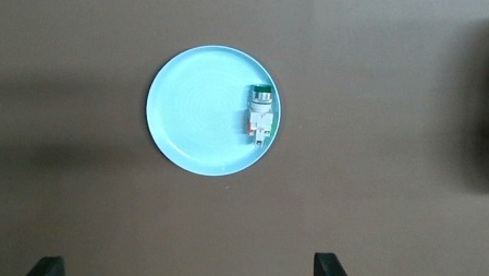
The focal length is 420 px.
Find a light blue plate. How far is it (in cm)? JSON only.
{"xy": [198, 95], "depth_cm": 59.2}
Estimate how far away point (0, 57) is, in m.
0.588
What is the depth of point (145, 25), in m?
0.575
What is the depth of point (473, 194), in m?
0.620
